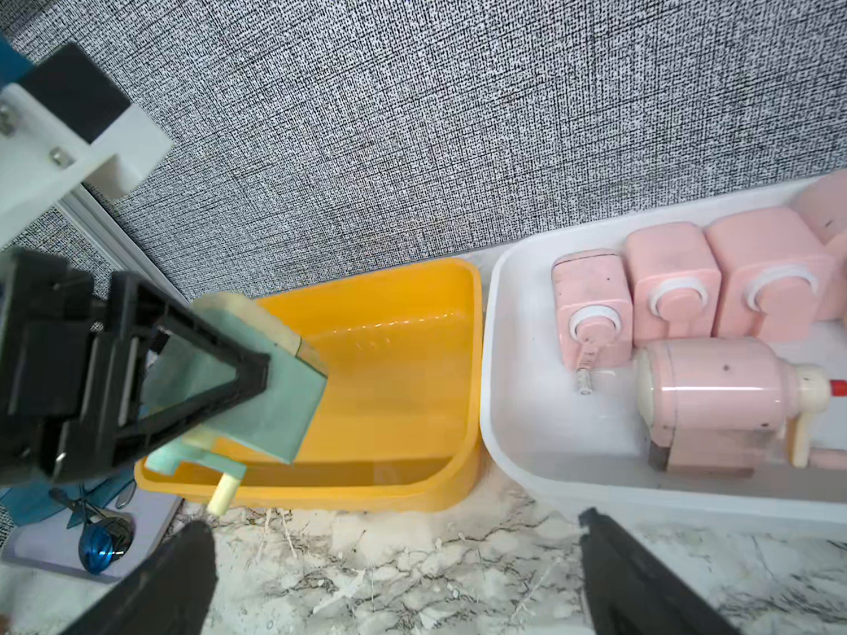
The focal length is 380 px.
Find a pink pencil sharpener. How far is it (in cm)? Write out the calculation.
Position in the image: (592, 297)
Endpoints: (585, 251), (602, 367)
Span in pixels = √((602 − 585)² + (367 − 251)²) = 117 px
Actual span ≈ 9.4 cm
Distance from the camera = focal length × actual span / span in pixels = 380 × 9.4 / 117 = 30.5 cm
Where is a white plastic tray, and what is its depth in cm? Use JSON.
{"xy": [566, 441], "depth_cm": 31.0}
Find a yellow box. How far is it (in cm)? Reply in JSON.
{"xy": [389, 325], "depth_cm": 49.3}
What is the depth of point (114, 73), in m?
0.527
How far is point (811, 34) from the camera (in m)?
0.356
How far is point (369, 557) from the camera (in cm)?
31.4
